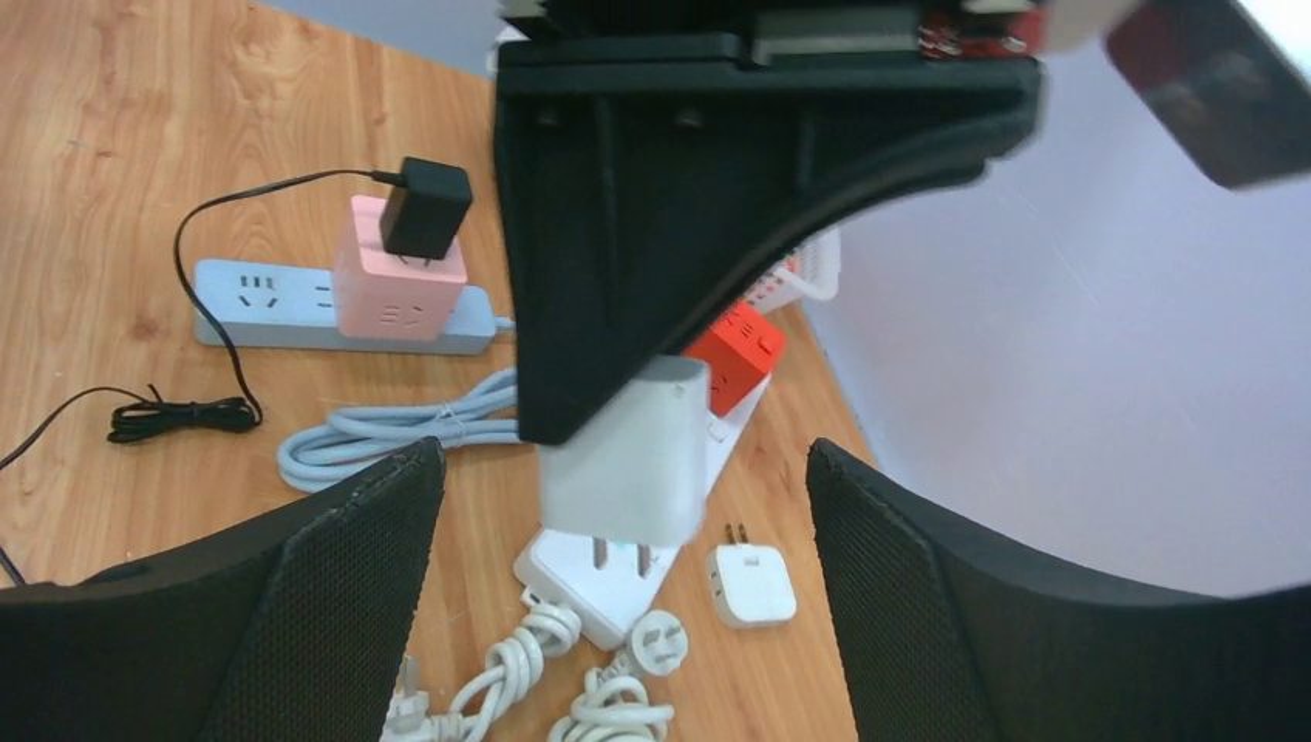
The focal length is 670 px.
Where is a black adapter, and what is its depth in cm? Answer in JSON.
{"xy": [425, 209], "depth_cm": 34.5}
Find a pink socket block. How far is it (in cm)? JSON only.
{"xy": [393, 292], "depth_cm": 36.9}
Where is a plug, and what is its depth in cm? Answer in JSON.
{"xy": [753, 591], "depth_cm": 46.3}
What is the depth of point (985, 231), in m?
0.623
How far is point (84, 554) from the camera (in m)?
0.290
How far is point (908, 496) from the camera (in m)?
0.107
